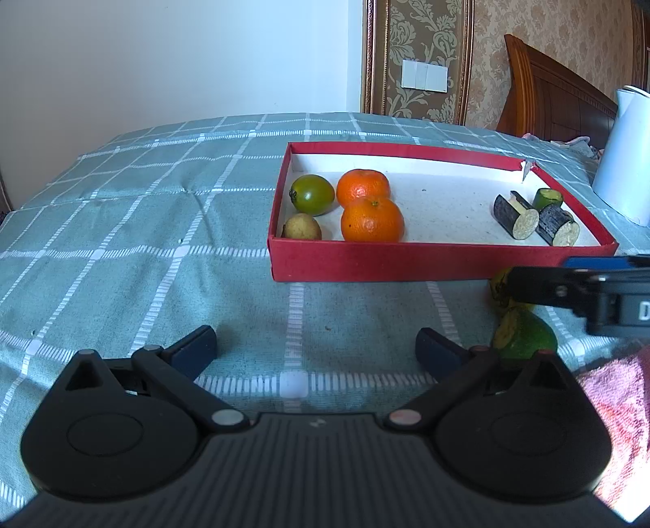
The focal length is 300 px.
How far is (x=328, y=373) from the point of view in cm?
13.7

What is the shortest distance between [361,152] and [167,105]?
0.689 meters

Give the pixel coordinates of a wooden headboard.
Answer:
[557, 94]

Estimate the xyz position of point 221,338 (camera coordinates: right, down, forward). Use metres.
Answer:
(-0.051, 0.044, 0.154)

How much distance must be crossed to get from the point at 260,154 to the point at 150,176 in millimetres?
151

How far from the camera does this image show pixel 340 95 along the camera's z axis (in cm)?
82.2

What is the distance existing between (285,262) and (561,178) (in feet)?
1.734

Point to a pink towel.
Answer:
[614, 402]

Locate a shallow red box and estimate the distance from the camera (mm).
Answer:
[382, 260], 175 mm

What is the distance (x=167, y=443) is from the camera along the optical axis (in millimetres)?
47

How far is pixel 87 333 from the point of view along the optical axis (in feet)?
0.482

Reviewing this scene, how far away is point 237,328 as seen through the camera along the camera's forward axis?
0.524ft

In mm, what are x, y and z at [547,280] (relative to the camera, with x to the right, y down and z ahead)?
(114, 12, 117)

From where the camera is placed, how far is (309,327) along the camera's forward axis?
163 mm

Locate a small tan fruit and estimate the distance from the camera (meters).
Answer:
(302, 228), 0.191 meters

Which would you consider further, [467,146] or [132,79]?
[132,79]

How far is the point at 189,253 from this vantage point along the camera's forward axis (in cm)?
21.2

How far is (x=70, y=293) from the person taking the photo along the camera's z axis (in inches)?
6.83

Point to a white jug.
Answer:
(626, 159)

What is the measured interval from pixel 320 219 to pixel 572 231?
0.237m

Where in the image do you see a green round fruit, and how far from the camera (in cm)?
(312, 195), 23.3 cm

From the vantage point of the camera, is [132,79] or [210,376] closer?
[210,376]

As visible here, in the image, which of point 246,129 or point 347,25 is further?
point 347,25
